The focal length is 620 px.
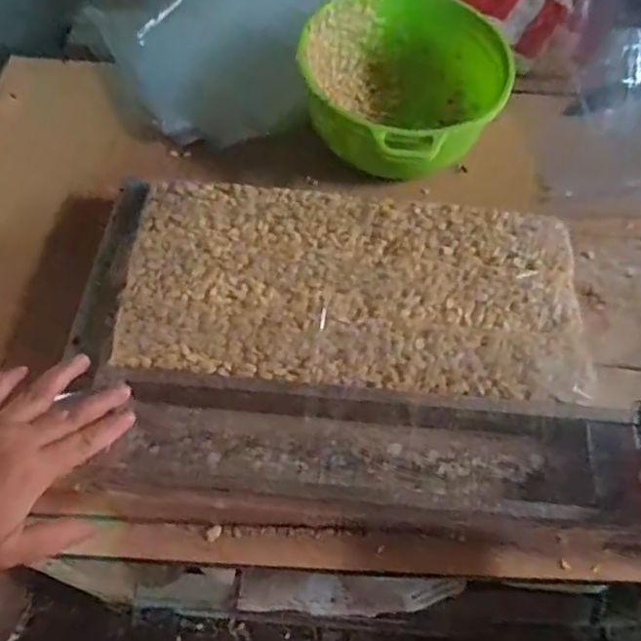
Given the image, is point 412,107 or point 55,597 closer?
point 412,107

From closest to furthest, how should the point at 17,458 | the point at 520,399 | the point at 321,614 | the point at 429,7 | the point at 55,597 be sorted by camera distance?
1. the point at 17,458
2. the point at 520,399
3. the point at 429,7
4. the point at 321,614
5. the point at 55,597

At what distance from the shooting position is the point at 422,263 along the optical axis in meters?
0.52

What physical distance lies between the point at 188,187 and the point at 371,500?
0.32 metres

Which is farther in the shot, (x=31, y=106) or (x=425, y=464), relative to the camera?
(x=31, y=106)

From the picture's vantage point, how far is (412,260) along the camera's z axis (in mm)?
521

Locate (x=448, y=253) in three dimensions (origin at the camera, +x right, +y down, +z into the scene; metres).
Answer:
(0.110, -0.057, 0.530)

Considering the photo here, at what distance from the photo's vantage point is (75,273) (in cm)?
60.0

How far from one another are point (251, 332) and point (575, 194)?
1.239 feet

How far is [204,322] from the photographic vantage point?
47.8 centimetres

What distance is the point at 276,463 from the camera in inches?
18.16

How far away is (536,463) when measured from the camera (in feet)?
1.53

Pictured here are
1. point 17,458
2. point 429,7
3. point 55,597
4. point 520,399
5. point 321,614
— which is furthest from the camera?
point 55,597

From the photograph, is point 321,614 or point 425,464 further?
point 321,614

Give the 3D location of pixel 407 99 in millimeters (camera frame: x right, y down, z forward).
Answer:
(101, -257, 726)

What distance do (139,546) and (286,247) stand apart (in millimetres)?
268

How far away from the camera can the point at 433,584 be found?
1059mm

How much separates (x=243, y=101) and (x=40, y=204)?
24.2 centimetres

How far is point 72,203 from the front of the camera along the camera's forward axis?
60.2 centimetres

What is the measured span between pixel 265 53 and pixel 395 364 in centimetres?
38.9

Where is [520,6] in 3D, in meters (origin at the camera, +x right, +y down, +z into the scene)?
(0.242, -0.379, 0.757)

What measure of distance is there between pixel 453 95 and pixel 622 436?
425 mm

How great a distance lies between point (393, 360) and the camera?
469mm
